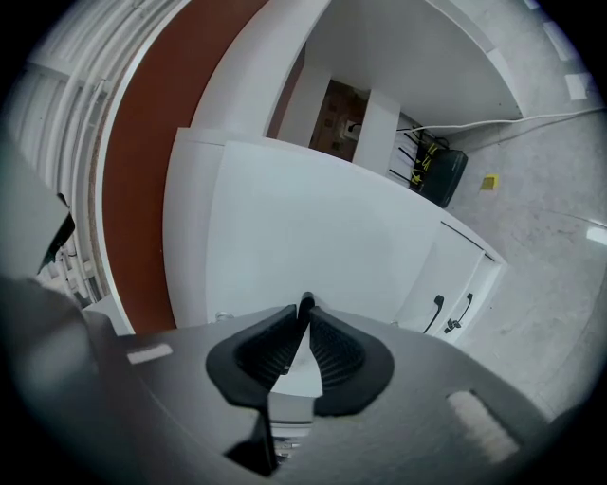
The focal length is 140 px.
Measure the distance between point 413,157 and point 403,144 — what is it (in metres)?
0.088

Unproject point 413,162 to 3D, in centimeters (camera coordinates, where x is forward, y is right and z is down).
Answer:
(55.0, 54.0, -36.4)

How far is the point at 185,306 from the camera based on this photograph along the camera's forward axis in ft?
0.403

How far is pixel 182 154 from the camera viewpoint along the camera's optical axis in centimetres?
8.6

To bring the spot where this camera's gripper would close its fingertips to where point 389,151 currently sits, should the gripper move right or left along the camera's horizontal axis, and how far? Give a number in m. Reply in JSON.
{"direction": "right", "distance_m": 0.366}

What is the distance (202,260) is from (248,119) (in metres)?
0.123

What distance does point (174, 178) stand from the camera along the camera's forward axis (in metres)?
0.090

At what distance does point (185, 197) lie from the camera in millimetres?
96

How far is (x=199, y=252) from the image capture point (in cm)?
10.9

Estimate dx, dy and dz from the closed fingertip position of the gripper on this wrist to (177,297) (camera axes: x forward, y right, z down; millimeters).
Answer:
(13, -128, 13)

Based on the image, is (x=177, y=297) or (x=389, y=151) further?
(x=389, y=151)

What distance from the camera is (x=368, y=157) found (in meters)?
0.496

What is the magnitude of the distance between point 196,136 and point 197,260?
0.339ft

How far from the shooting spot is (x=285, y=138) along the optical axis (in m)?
0.530

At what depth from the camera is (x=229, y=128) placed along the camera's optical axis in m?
0.087

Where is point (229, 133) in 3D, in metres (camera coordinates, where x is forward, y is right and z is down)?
(0.087, -0.055, -0.078)

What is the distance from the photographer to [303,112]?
50.7 cm

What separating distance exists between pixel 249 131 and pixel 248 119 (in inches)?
0.40

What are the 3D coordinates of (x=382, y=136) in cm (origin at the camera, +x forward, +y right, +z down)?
(47.5, 32.7, -41.3)

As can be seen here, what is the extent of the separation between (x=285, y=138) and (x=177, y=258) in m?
0.606
